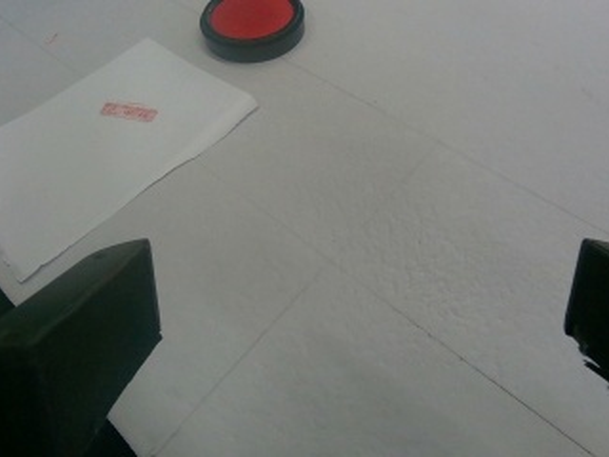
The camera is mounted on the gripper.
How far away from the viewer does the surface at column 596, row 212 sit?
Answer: Roughly 19.1 centimetres.
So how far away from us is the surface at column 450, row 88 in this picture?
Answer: Looks like 24.1 centimetres.
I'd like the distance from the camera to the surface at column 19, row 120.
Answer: The camera is 25.6 centimetres from the surface at column 19, row 120.
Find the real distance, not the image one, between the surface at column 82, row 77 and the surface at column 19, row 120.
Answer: Around 4.7 centimetres.
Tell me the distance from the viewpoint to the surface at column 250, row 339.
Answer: Approximately 17.6 centimetres.
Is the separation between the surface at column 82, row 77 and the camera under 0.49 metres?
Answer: yes
